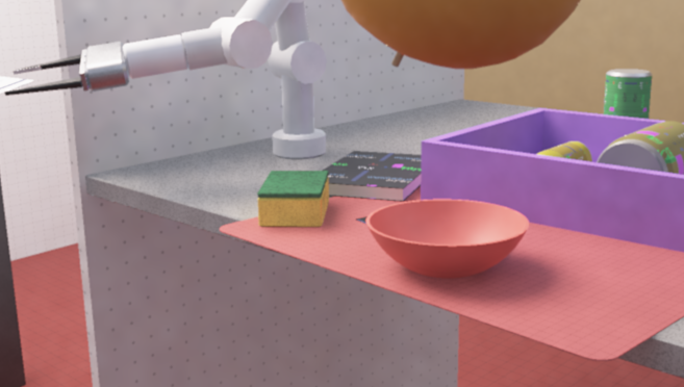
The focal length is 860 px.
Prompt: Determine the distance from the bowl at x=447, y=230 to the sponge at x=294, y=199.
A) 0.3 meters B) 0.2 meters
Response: B)

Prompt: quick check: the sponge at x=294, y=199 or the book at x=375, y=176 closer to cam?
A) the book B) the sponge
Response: B)

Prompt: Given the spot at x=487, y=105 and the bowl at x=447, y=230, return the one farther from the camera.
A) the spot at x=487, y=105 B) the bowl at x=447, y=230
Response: A)

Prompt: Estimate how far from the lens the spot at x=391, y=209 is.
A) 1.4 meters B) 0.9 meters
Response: B)

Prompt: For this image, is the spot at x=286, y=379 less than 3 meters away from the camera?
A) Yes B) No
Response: A)

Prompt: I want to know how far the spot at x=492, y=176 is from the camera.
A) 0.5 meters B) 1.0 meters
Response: B)

